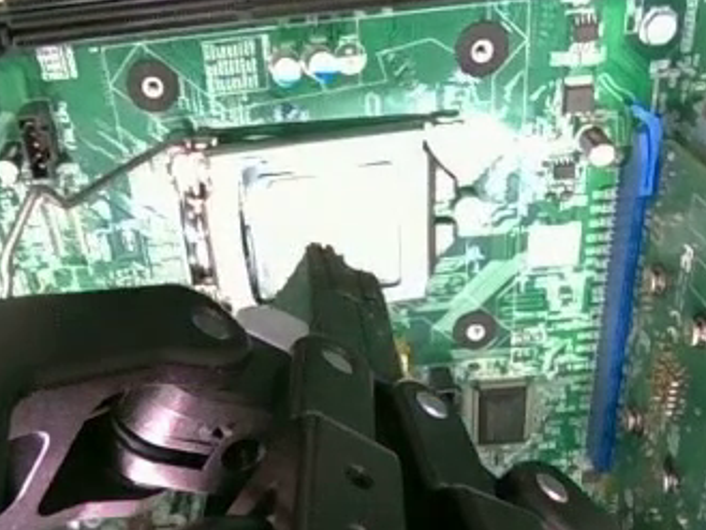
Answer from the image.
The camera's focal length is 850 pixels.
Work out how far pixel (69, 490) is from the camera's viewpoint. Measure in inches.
3.9 in
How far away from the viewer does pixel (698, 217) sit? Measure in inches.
7.2 in
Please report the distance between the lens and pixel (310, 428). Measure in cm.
9.7 cm
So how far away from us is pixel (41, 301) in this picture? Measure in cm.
9.7 cm
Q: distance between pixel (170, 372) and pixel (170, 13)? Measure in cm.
11.0 cm
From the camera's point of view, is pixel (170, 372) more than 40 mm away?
Yes
